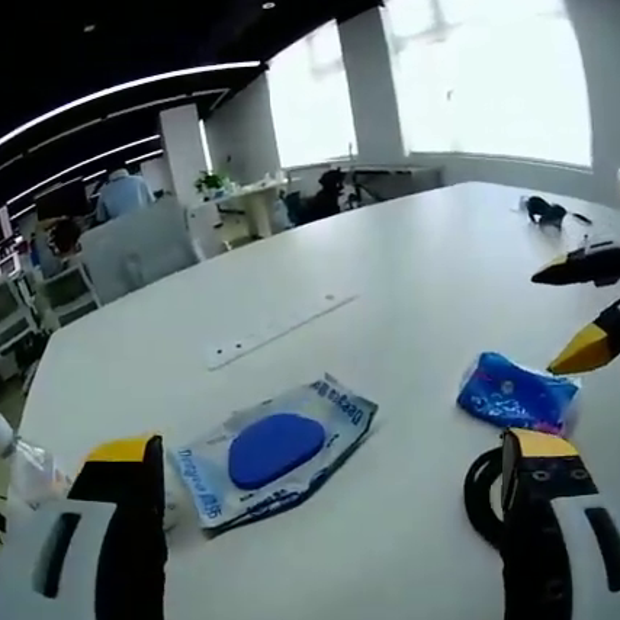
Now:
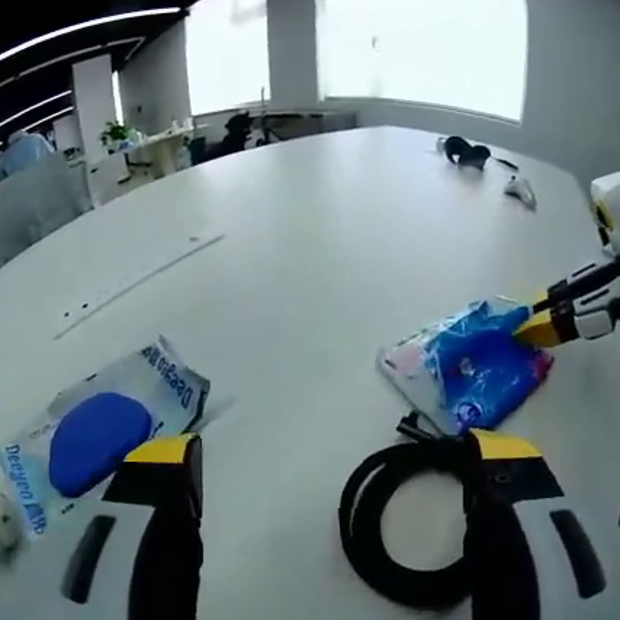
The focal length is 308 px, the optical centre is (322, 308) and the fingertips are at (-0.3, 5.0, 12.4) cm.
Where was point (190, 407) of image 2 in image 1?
[360, 424]
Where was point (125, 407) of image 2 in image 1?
[302, 424]
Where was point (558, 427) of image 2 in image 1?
[605, 440]
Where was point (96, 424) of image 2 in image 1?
[275, 436]
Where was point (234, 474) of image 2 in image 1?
[392, 468]
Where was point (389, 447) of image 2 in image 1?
[493, 449]
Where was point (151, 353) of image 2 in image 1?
[320, 386]
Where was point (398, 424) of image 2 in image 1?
[499, 435]
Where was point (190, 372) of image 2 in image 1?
[361, 399]
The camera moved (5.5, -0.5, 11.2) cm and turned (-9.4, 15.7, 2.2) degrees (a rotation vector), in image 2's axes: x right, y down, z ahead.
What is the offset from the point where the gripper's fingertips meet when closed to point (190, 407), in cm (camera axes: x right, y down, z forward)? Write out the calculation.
In image 1: (360, 424)
Lens distortion: too large to triangulate
Depth by eye ~ 20.2 cm
Right of the camera ~ -9.6 cm
Down from the camera ~ 7.2 cm
From the fingertips = (right, down, depth) - fingertips = (-9.6, 7.2, 20.2) - (-0.3, 5.0, 12.4) = (-9.3, 2.2, 7.8) cm
Between the fingers? no
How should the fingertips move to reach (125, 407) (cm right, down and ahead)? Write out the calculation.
In image 1: (302, 424)
Lens distortion: too large to triangulate
Depth by eye ~ 20.2 cm
Right of the camera ~ -15.9 cm
Down from the camera ~ 8.0 cm
From the fingertips = (right, down, depth) - fingertips = (-15.9, 8.0, 20.2) - (-0.3, 5.0, 12.4) = (-15.6, 3.0, 7.8) cm
Between the fingers? no
